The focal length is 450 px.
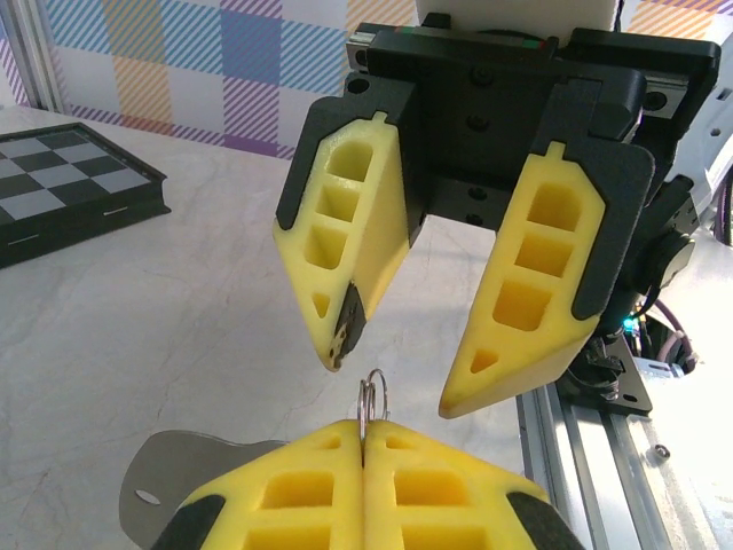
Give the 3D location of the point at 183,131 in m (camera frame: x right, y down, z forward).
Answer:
(-0.286, -0.235, 0.725)

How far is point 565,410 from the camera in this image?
0.338 meters

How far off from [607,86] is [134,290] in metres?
0.375

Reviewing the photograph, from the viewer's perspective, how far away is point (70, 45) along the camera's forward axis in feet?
2.216

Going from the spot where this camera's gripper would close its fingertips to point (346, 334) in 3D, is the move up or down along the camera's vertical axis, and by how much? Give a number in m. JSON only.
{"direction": "up", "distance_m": 0.020}

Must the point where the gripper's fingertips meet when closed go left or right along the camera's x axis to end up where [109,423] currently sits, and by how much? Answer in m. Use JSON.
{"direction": "left", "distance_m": 0.158}

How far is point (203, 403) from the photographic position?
0.301 meters

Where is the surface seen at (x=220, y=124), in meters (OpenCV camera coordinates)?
(-0.221, -0.240, 0.708)

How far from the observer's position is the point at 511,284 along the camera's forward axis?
0.328 ft

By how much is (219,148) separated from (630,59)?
23.55 inches

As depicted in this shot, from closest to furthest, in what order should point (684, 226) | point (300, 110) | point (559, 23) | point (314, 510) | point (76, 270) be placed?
point (314, 510), point (559, 23), point (684, 226), point (76, 270), point (300, 110)

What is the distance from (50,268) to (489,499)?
0.433 metres

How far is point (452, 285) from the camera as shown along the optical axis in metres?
0.448

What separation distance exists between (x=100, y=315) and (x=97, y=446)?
0.119m

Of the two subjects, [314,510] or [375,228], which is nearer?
[314,510]

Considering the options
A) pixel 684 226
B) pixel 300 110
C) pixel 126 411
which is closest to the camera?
pixel 126 411

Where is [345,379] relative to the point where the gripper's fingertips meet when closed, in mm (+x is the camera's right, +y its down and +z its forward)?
(-12, 42, 242)

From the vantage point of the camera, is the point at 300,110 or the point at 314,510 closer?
the point at 314,510

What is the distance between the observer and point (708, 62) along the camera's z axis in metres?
0.106

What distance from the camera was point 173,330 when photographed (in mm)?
350

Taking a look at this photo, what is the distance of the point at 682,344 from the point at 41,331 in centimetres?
54.2

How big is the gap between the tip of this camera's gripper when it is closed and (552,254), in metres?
0.059

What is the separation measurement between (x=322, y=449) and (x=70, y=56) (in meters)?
0.835

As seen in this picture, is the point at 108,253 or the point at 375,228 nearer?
the point at 375,228

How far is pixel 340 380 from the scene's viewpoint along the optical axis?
0.333 meters

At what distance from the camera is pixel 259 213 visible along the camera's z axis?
0.506 metres

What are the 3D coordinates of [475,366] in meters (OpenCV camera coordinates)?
(0.026, 0.020, 0.100)
